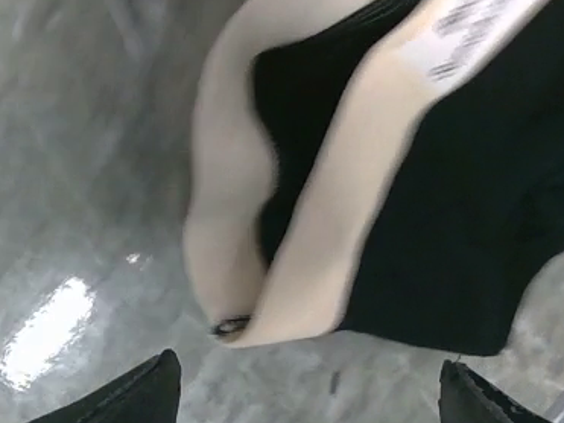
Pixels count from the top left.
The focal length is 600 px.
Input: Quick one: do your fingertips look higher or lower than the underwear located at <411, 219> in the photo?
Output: lower
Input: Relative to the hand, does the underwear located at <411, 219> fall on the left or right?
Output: right
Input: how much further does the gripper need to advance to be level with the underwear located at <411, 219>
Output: 8 cm
